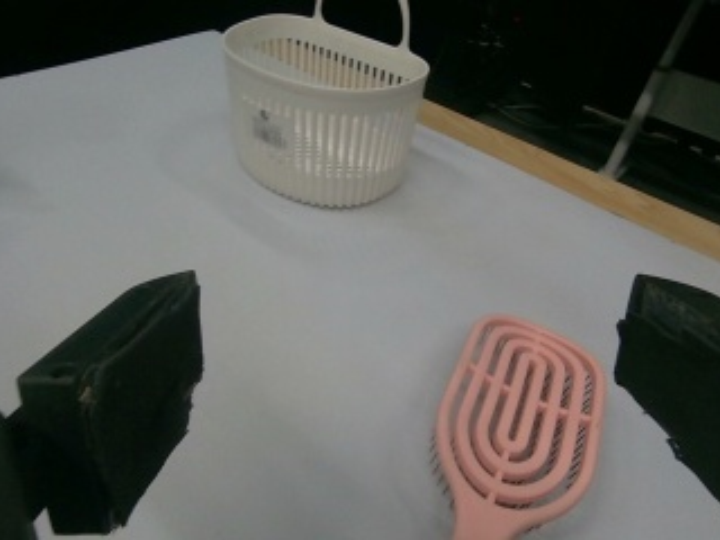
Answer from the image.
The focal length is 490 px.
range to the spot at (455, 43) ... 1666 millimeters
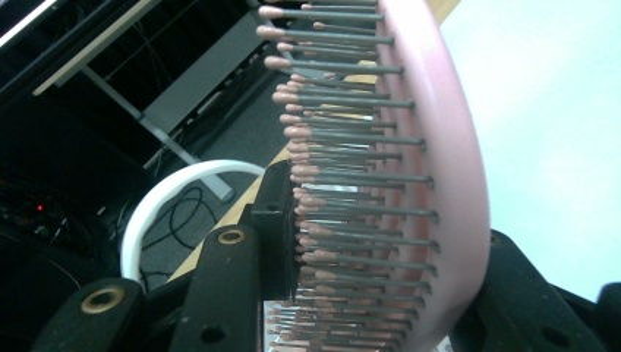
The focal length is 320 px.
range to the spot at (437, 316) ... 66 millimeters
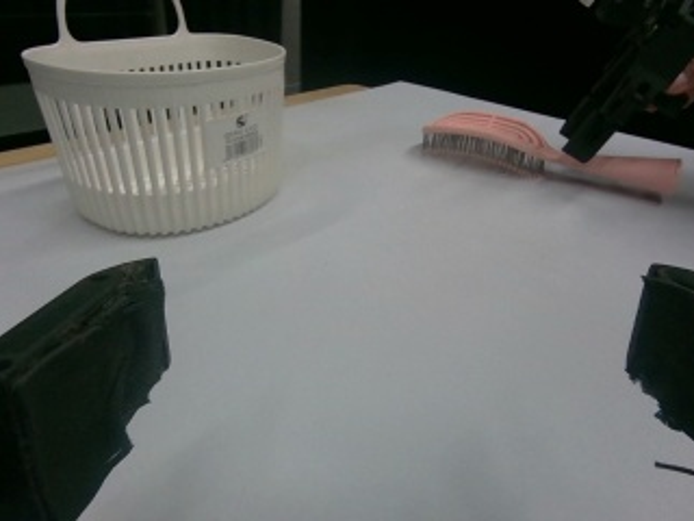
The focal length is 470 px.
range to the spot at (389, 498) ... 165 millimeters
